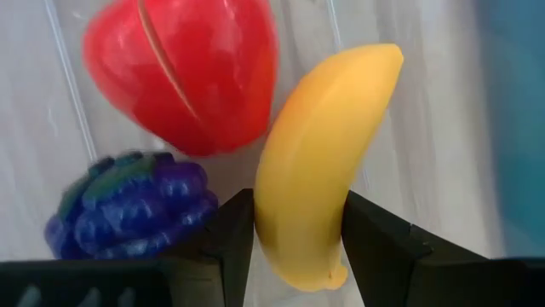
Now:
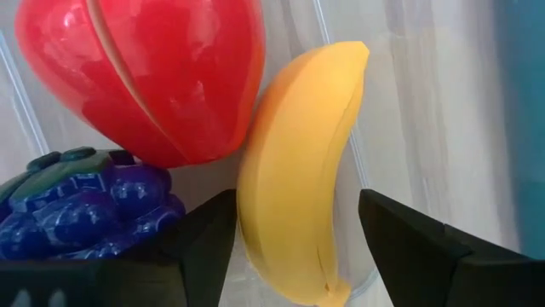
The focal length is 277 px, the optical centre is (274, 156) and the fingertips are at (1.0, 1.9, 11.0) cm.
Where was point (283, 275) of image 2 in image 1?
[291, 264]
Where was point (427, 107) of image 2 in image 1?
[415, 106]
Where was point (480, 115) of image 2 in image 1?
[464, 113]
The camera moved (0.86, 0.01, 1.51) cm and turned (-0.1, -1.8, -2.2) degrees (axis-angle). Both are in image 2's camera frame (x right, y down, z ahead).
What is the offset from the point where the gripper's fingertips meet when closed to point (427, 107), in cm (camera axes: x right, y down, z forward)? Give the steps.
In image 1: (415, 106)
Lens distortion: small
Corrected for the turn = (415, 106) rotated by (0.1, 1.8, 2.2) degrees = (428, 110)
Shift in y = 110 − 107 = 3 px, too small to triangulate
Depth ≈ 13.0 cm
Right of the camera = (x − centre x) × depth / focal length = (427 − 274) × 13.0 / 277 = 7.2 cm
Down from the camera = (y − centre y) × depth / focal length = (107 − 156) × 13.0 / 277 = -2.3 cm
Offset = (right, down, depth) − fingertips = (7.2, -2.3, 13.0) − (1.0, 1.9, 11.0) = (6.2, -4.2, 2.0) cm
Between the fingers? no
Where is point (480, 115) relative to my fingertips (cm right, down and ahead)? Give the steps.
In image 1: (464, 113)
Lens distortion: small
Corrected for the turn = (464, 113) rotated by (0.1, 1.8, 2.2) degrees = (479, 119)
Shift in y = 119 − 115 = 4 px, too small to triangulate
Depth ≈ 13.5 cm
Right of the camera ≈ 10.2 cm
Down from the camera ≈ -2.0 cm
Offset = (right, down, depth) − fingertips = (10.2, -2.0, 13.5) − (1.0, 1.9, 11.0) = (9.2, -3.9, 2.5) cm
Between the fingers? no
